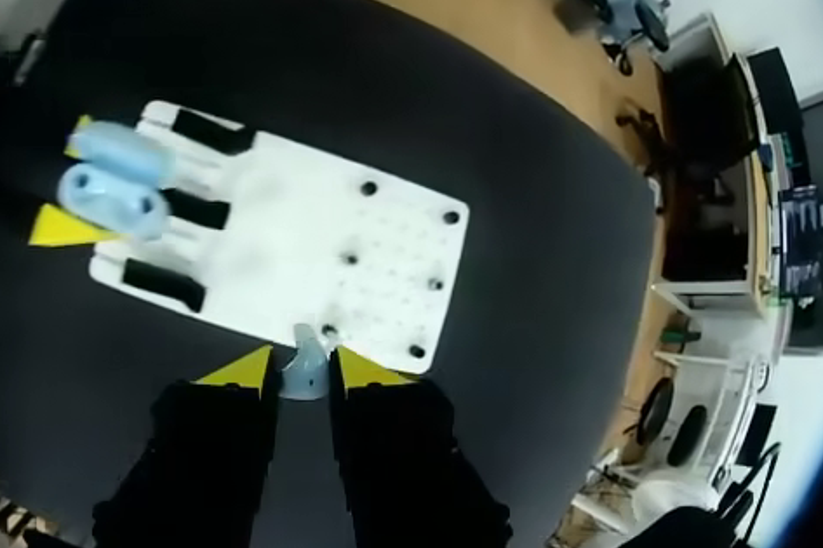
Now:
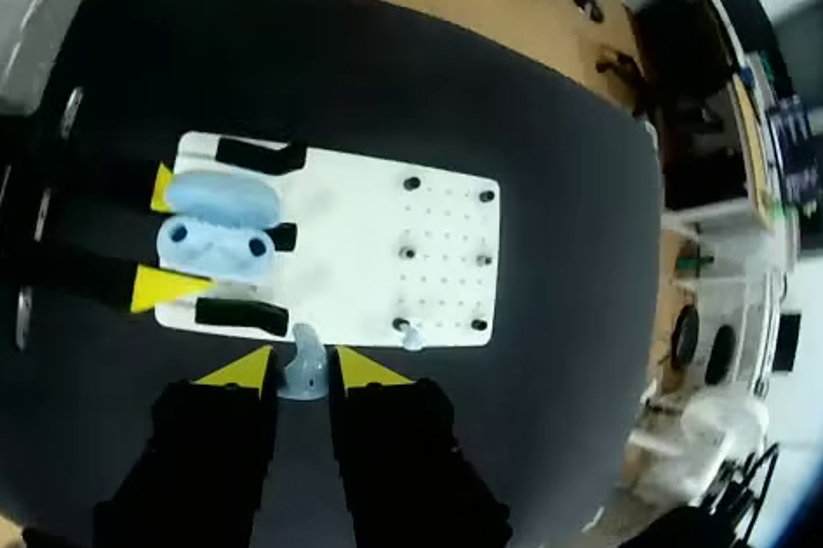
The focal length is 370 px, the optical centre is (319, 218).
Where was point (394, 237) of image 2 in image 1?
[338, 240]
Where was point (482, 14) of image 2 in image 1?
[507, 46]
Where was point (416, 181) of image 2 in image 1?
[373, 187]
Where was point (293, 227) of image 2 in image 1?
[226, 206]
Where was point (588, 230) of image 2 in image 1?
[562, 274]
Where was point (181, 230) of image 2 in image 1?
[84, 177]
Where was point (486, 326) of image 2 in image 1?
[425, 354]
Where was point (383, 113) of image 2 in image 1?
[354, 112]
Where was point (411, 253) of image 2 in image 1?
[354, 260]
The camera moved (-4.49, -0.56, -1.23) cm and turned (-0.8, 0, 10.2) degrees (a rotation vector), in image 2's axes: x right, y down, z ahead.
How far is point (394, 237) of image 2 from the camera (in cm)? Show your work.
Same point in image 1: (338, 240)
Lens distortion: small
Without the rotation = (338, 240) rotated by (0.8, 0, -10.2) degrees = (341, 231)
Shift in x = 341 - 394 = -53 px
Pixels from centre = 341 - 319 = 22 px
Depth = (focal length * move right - pixels from centre * move ahead) / shift = (370 * (-4.49) - 22 * (-1.23)) / (-53) = (-1661.3 - (-27.06)) / (-53) = -1634.24 / (-53) = 30.8 cm
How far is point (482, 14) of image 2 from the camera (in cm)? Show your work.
Same point in image 1: (507, 46)
Lens distortion: too large to triangulate
Depth: about 131.2 cm
